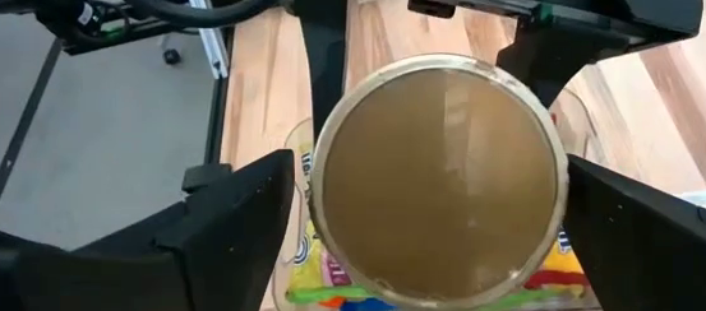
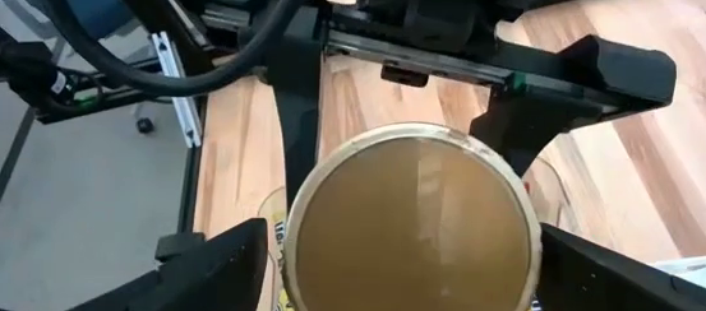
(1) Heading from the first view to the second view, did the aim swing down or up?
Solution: up
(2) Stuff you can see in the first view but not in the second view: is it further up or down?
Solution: down
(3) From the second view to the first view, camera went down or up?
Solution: down
